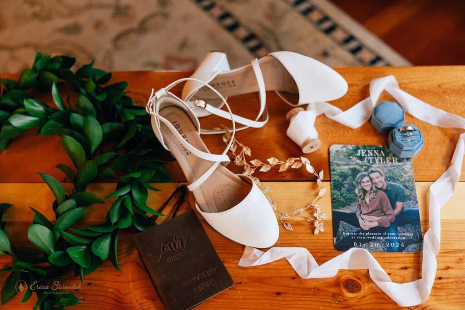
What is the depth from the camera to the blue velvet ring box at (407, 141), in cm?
78.8
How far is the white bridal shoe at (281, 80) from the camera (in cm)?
85.8
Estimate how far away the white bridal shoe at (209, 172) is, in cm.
79.1
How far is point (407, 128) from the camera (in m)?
0.791
